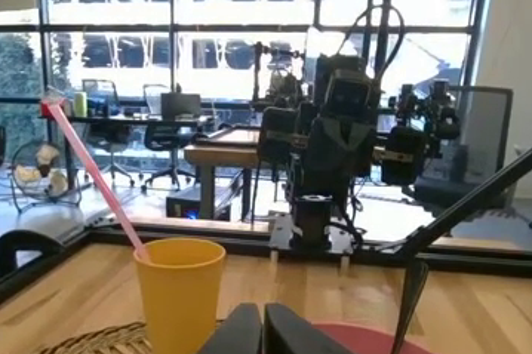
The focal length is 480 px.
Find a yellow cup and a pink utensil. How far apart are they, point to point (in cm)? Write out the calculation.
Yellow cup: pixel (181, 274), depth ≈ 38.8 cm
Pink utensil: pixel (125, 222), depth ≈ 39.3 cm
Difference in the image plane ≈ 6.3 cm
Depth difference = 39.3 − 38.8 = 0.5 cm
Distance = √(difference in the image plane² + depth difference²) = √(6.3² + 0.5²) = 6.3 cm
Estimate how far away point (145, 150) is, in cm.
448.3
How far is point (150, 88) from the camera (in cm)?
445.1
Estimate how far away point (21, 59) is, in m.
4.54
